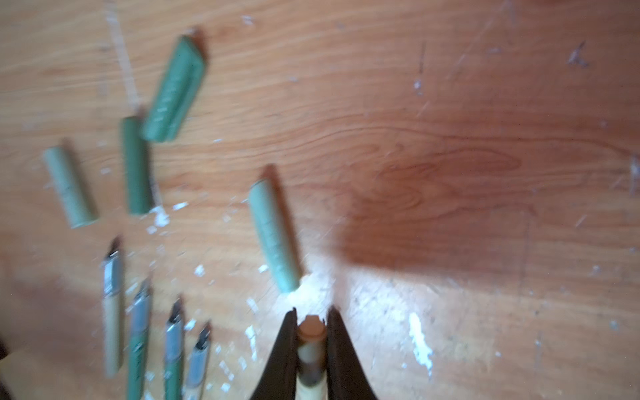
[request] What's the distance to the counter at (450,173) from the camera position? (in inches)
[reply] about 3.8 inches
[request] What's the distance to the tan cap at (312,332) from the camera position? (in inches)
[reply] about 3.0 inches
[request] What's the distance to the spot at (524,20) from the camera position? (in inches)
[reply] about 3.2 inches
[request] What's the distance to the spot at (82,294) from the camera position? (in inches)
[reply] about 8.1 inches
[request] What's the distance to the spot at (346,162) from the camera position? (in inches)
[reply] about 4.4 inches
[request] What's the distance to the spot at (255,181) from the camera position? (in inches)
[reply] about 5.1 inches
